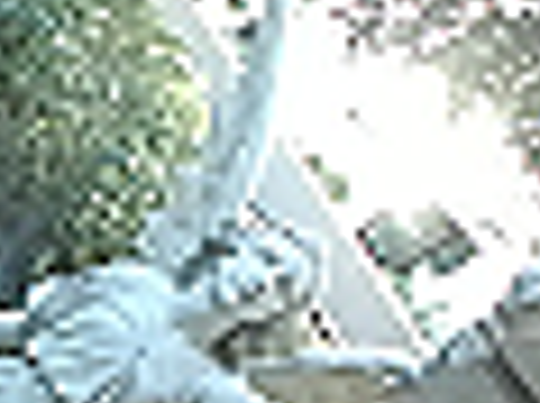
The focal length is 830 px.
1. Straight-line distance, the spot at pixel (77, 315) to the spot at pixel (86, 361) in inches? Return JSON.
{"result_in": 2.7}
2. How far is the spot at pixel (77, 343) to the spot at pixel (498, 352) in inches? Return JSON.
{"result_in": 26.9}
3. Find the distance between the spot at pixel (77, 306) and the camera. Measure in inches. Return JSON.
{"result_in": 45.1}
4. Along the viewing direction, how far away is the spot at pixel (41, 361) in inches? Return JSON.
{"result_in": 42.8}
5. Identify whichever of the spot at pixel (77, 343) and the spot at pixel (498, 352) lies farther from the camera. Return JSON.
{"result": "spot at pixel (77, 343)"}
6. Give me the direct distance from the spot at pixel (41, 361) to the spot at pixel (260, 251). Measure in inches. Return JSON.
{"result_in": 16.5}
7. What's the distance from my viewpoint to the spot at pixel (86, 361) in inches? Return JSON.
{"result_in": 43.4}
